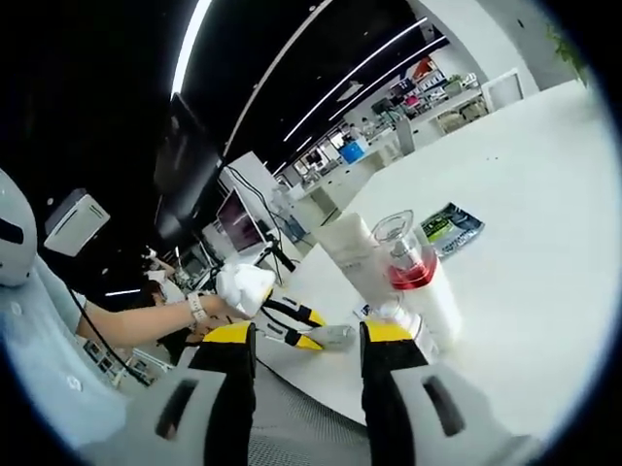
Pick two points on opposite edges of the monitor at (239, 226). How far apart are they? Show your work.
Actual size ≈ 22.2 cm
Edge pixels: (224, 200), (251, 246)
Apparent size = √((251 − 224)² + (246 − 200)²) = 53 px
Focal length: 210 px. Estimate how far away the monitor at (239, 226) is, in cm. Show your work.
Depth = focal length × actual size ÷ apparent size = 210 × 22.2 ÷ 53 = 88.0 cm
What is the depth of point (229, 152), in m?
4.118
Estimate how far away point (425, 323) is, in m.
0.148
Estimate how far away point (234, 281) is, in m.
0.256
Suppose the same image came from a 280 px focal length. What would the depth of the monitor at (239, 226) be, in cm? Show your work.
Depth = focal length × actual size ÷ apparent size = 280 × 22.2 ÷ 53 = 117.3 cm
